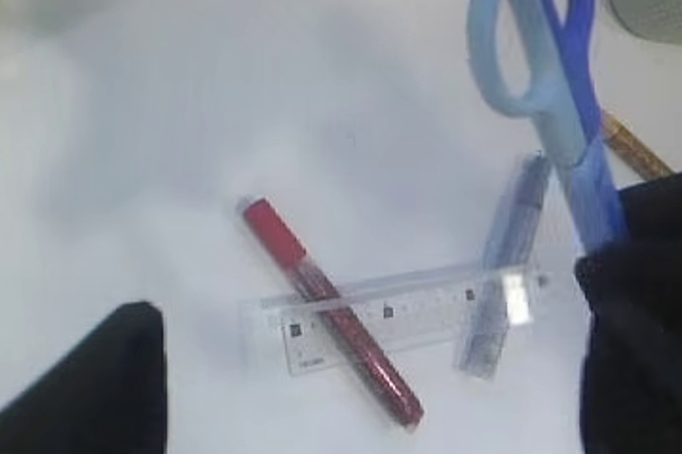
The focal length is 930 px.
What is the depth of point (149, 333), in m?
0.108
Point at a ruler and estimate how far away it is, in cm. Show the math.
Position in the image: (411, 310)
Edges: (393, 278), (406, 349)
Size in pixels = sqrt((406 - 393)**2 + (349 - 278)**2) = 72 px
Actual size ~ 3.5 cm
Distance from the camera = focal length * actual size / size in pixels = 930 * 3.5 / 72 = 45.2 cm
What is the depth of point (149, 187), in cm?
41.1
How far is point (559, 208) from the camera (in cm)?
53.3
